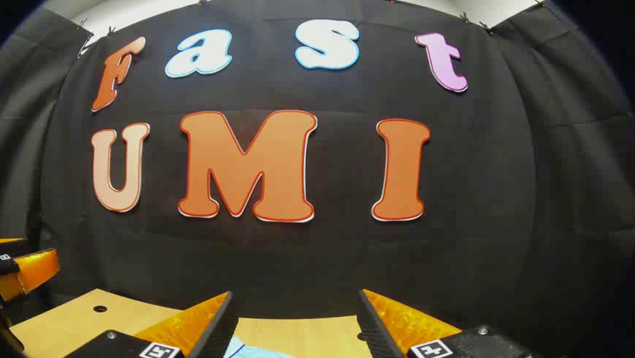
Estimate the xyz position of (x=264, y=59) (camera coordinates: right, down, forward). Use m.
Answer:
(-0.138, -0.381, 0.563)

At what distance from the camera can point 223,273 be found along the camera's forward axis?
0.554m

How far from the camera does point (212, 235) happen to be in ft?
1.792

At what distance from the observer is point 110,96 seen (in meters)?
0.484

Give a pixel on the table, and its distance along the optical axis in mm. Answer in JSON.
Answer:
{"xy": [328, 341], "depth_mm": 468}

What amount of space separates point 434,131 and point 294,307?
27.92 inches

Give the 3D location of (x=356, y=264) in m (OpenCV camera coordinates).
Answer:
(0.112, 0.264, 0.602)

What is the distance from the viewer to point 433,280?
63.6cm

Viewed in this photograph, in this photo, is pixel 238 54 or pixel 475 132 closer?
pixel 238 54

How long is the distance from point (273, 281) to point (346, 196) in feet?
1.063

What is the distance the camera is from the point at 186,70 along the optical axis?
0.535 m

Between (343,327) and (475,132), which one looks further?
(475,132)

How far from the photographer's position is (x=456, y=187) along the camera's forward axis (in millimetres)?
630

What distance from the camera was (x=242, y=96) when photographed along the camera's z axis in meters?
0.554

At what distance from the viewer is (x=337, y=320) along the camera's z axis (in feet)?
1.898

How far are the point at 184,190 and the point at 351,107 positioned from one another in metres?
0.499

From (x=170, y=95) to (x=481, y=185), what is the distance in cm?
100.2

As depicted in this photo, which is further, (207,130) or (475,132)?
(475,132)
